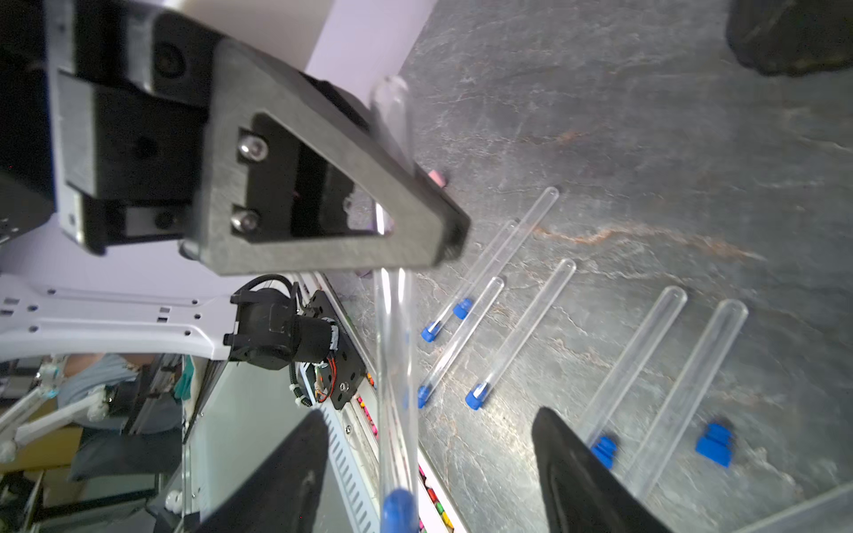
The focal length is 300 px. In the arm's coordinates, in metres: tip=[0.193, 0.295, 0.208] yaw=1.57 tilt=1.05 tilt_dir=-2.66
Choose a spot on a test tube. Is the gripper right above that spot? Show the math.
Test tube: pixel (516, 337)
Going straight down, the gripper lands at: (586, 414)
Offset right in the picture: about -0.049 m
Offset up in the picture: about 0.060 m
Picture right, in the arm's axes = (cos(yaw), sin(yaw)) = (cos(1.57), sin(1.57)) = (0.001, 1.000)
Picture up, in the arm's axes = (-sin(yaw), cos(yaw)) = (-1.000, 0.001)
Move = offset right * picture right + offset up * picture up = -0.049 * (0.001, 1.000) + 0.060 * (-1.000, 0.001) = (-0.060, -0.049) m
Goal = tip + move = (0.193, 0.295) + (-0.060, -0.049) = (0.133, 0.246) m
Distance to move = sqrt((-0.060)^2 + (-0.049)^2) = 0.077 m
Lined up (within 0.02 m)? 0.077 >= 0.02, so no
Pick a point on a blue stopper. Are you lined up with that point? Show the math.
Blue stopper: pixel (398, 506)
Going straight down, the gripper lands at: (586, 414)
Offset right in the picture: about -0.019 m
Offset up in the picture: about -0.023 m
Picture right, in the arm's axes = (cos(yaw), sin(yaw)) = (cos(1.57), sin(1.57)) = (0.001, 1.000)
Picture up, in the arm's axes = (-sin(yaw), cos(yaw)) = (-1.000, 0.001)
Move = offset right * picture right + offset up * picture up = -0.019 * (0.001, 1.000) + (-0.023) * (-1.000, 0.001) = (0.023, -0.019) m
Goal = tip + move = (0.193, 0.295) + (0.023, -0.019) = (0.216, 0.276) m
Distance to move = sqrt(0.023^2 + (-0.019)^2) = 0.030 m
Lined up (within 0.02 m)? 0.030 >= 0.02, so no
